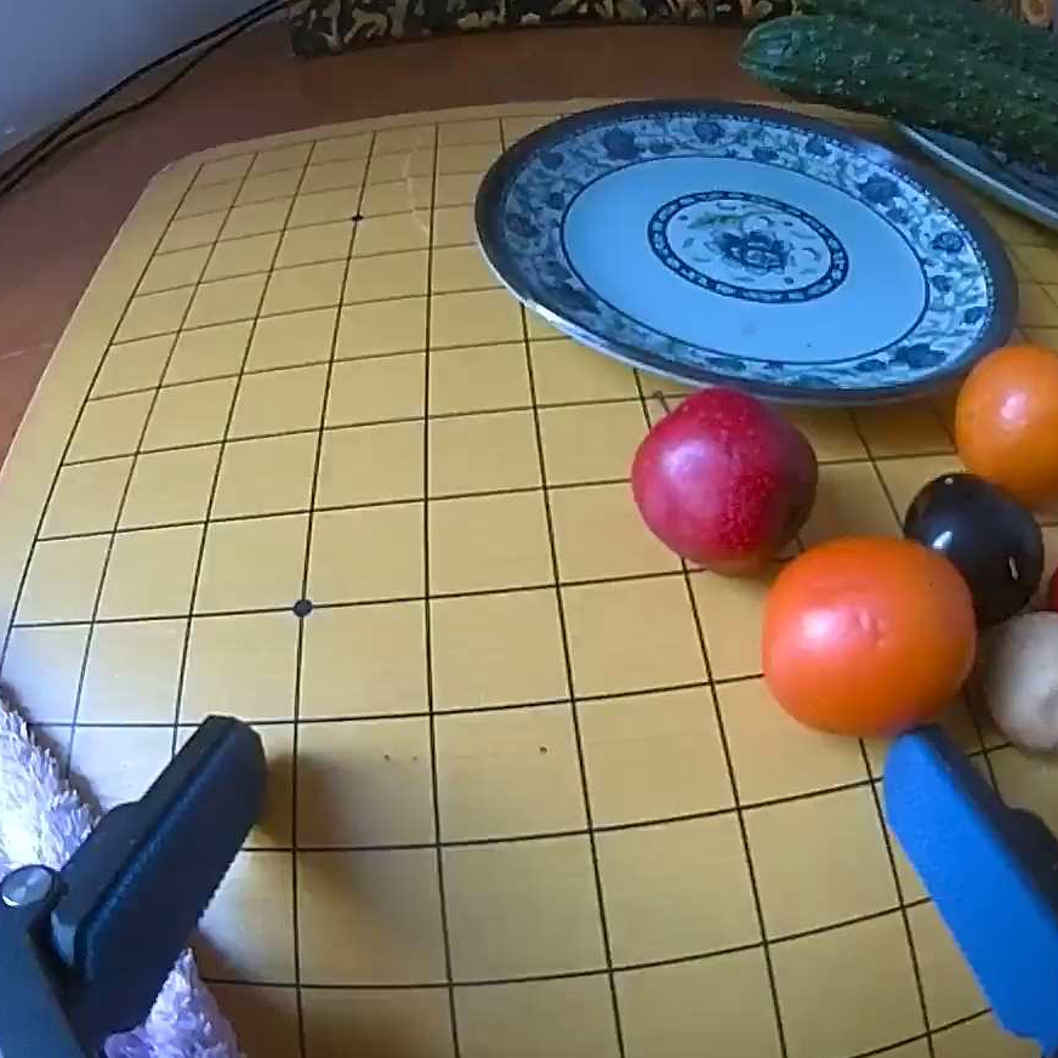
Operator: Of the left or right border of the picture, which does the dark plum sit away from?
Robot: Left
Operator: Would someone who claims the dark plum lies right of the image centre be mistaken?
Robot: No
